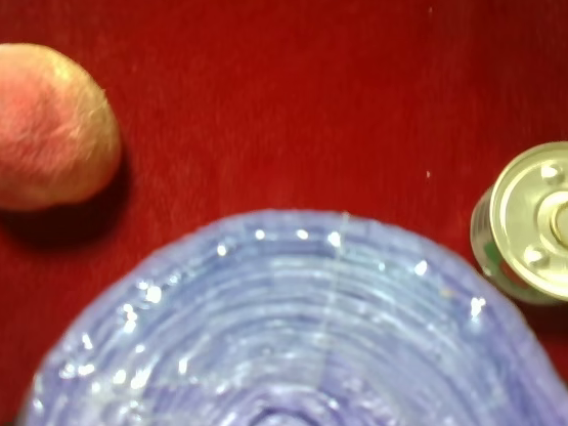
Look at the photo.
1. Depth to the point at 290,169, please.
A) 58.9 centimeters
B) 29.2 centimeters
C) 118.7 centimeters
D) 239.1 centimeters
B)
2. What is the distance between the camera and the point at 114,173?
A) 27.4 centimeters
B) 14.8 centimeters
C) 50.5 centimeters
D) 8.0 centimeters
A)
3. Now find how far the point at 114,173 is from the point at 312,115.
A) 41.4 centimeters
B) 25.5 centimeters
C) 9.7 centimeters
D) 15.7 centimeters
C)
